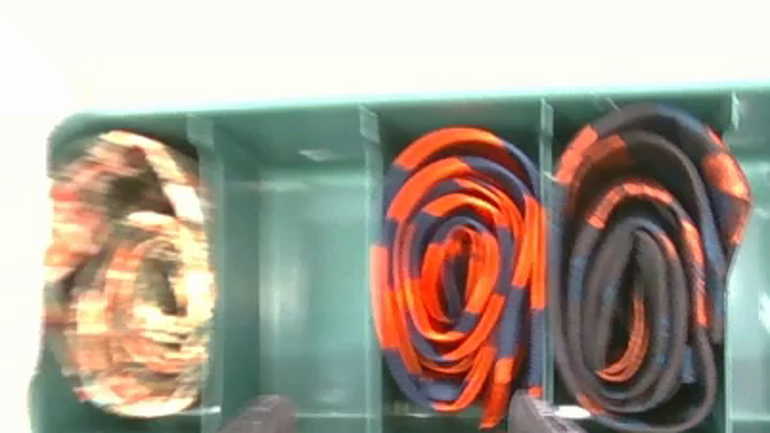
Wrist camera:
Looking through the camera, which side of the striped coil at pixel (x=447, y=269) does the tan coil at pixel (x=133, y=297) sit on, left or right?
Left
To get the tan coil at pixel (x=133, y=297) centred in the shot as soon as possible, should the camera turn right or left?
Left
